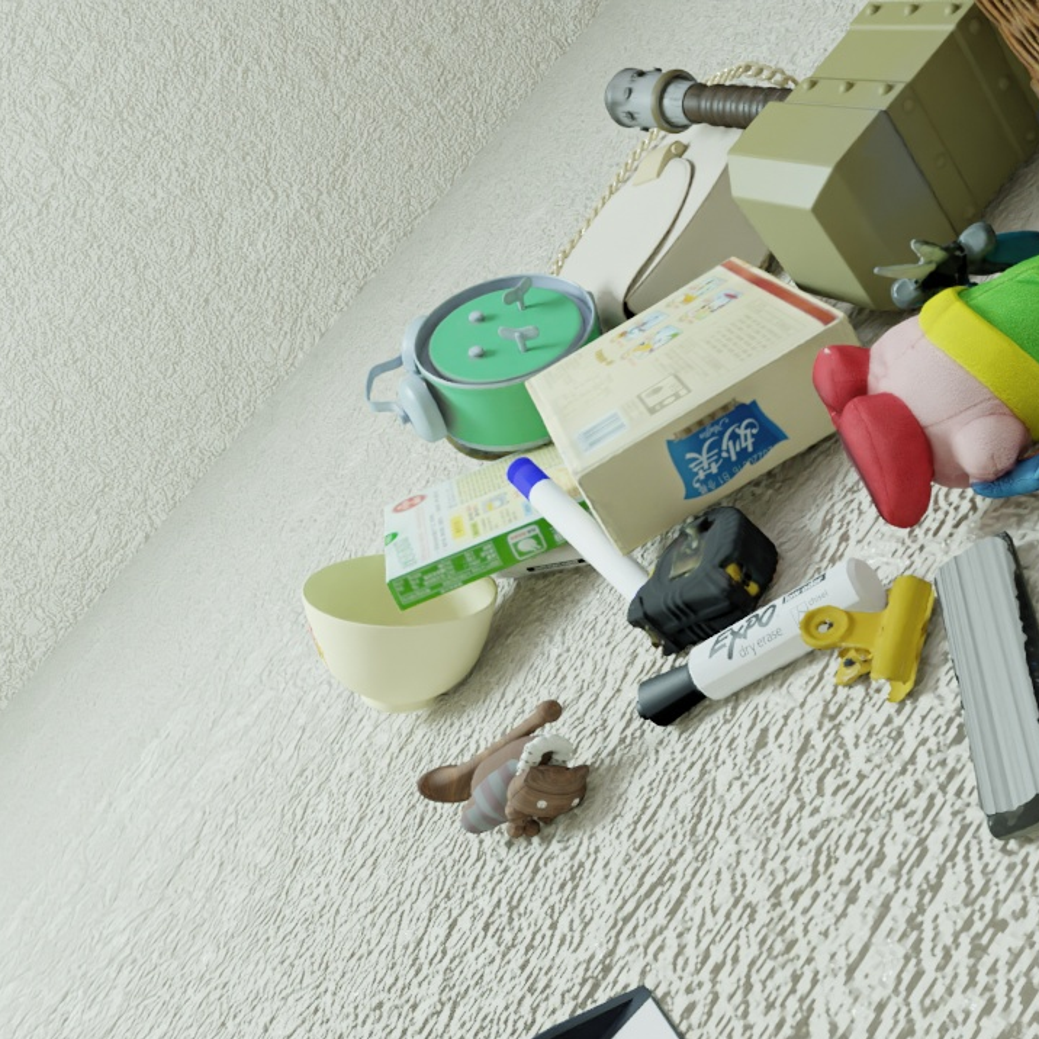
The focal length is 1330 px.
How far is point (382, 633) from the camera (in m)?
0.781
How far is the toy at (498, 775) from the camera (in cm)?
62.5
